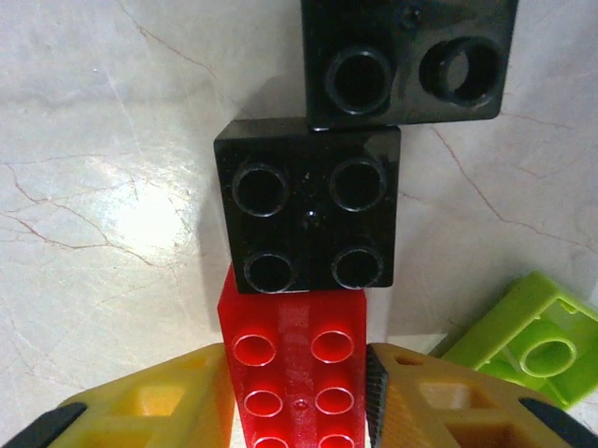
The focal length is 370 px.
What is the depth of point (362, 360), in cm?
8.1
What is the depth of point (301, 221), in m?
0.066
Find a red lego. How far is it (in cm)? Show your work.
Position in the image: (295, 345)
Edges: (228, 358), (365, 360)
Apparent size = √((365 − 228)² + (360 − 358)²) = 137 px
True size ≈ 3.0 cm
Depth = focal length × true size / apparent size = 370 × 3.0 / 137 = 8.1 cm
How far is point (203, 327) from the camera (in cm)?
10.4
